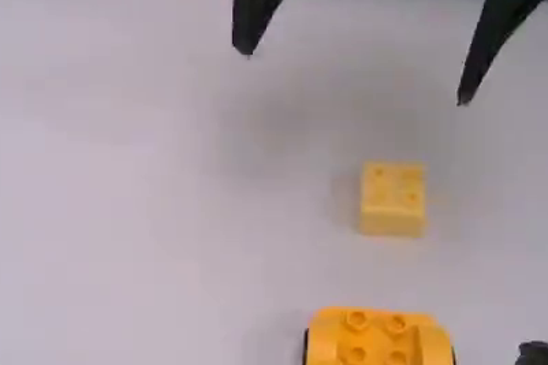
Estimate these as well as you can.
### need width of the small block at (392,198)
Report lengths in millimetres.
33 millimetres

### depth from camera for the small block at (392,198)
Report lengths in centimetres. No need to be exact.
27 centimetres

